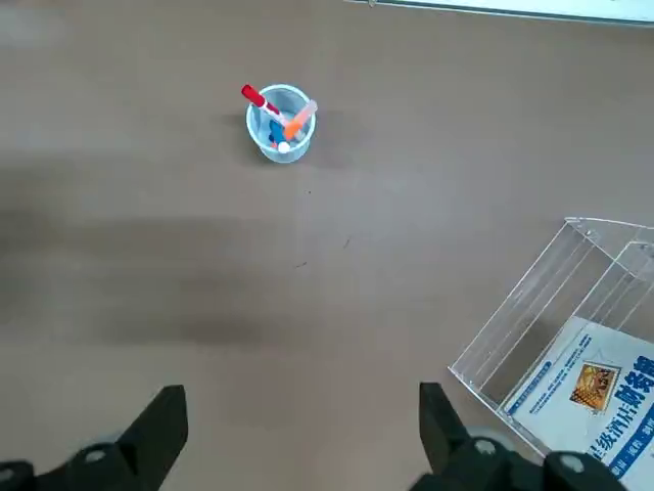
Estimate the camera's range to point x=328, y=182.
0.622 m
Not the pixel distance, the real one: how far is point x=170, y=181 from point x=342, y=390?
0.427 m
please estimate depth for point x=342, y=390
0.634 m
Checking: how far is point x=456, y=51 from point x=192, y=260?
0.530 m
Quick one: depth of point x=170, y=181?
0.612 m
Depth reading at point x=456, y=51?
0.624 m
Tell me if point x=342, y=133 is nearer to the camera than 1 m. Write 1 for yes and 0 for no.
1
